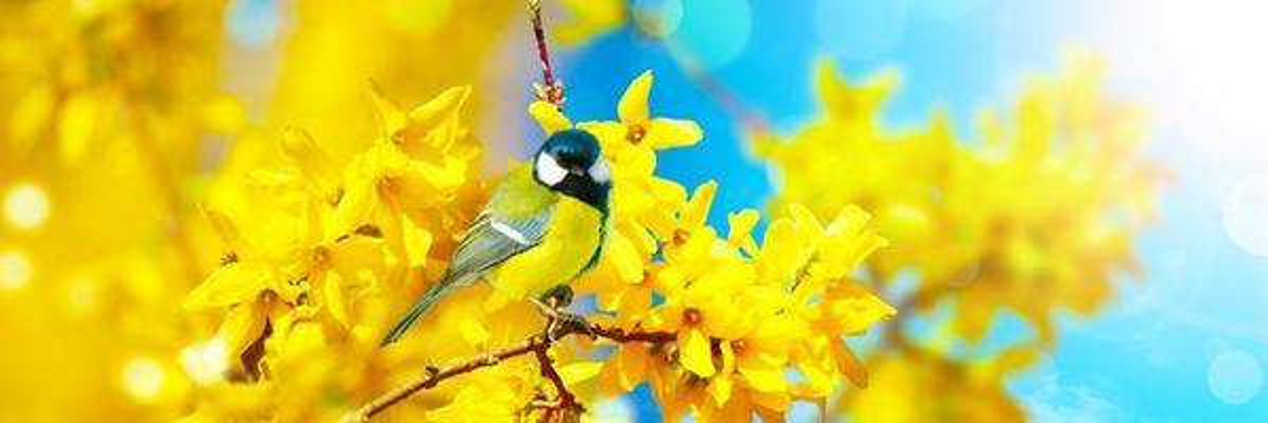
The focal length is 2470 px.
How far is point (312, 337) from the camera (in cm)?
112.0
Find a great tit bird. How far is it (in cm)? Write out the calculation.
Location: (532, 227)
Edges: (382, 343), (604, 161)
Span in pixels = √((604 - 382)² + (343 - 161)²) = 287 px
Physical span ≈ 12.8 cm
Depth = focal length · physical span / span in pixels = 2470 · 12.8 / 287 = 110.2 cm
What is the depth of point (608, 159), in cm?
110.9
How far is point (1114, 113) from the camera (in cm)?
146.1
